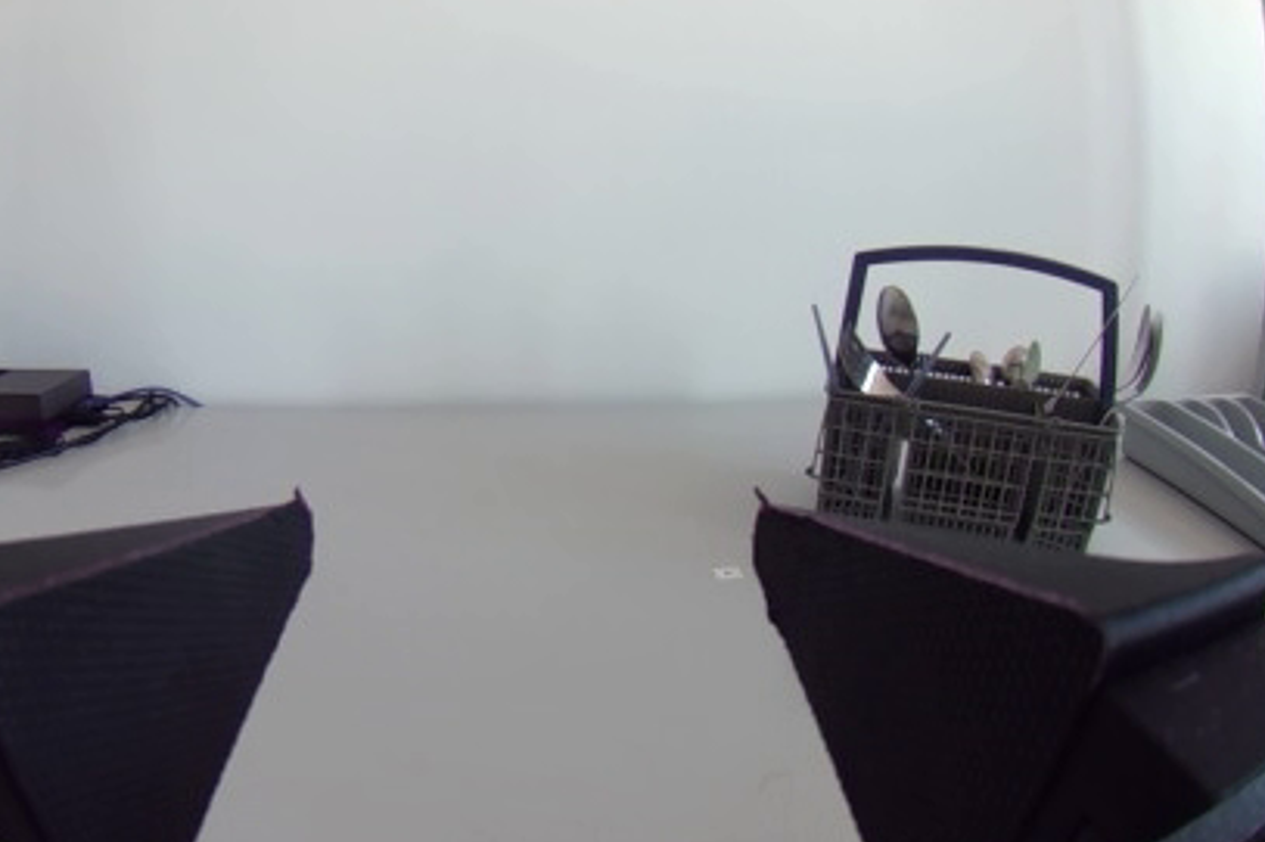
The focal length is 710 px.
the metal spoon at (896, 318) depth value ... 57.7 cm
